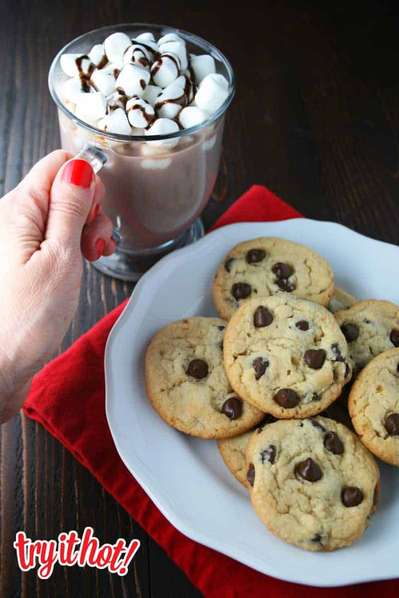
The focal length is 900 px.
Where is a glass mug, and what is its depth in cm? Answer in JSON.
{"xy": [147, 168], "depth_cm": 43.8}
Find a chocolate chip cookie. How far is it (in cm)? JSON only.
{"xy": [242, 441], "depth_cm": 42.6}
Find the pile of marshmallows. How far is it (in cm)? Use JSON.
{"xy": [143, 85], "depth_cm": 43.5}
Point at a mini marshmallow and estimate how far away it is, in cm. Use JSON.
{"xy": [210, 95], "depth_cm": 44.1}
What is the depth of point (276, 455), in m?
0.406
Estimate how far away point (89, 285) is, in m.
0.512
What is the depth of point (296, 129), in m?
0.605
